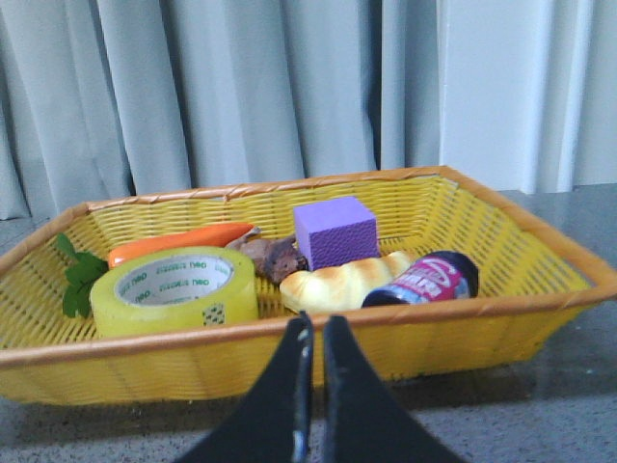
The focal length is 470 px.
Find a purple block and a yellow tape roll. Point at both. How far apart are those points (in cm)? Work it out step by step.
Purple block: at (335, 229), depth ≈ 38.1 cm
Yellow tape roll: at (178, 288), depth ≈ 37.6 cm
Gap across the image ≈ 13.3 cm
Depth gap = 38.1 - 37.6 = 0.5 cm
Total distance = √(gap across the image² + depth gap²) = √(13.3² + 0.5²) = 13.3 cm
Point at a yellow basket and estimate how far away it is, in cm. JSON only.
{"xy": [541, 279], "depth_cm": 30.1}
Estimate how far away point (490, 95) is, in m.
0.611
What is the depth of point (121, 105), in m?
0.613
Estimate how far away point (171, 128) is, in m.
0.635
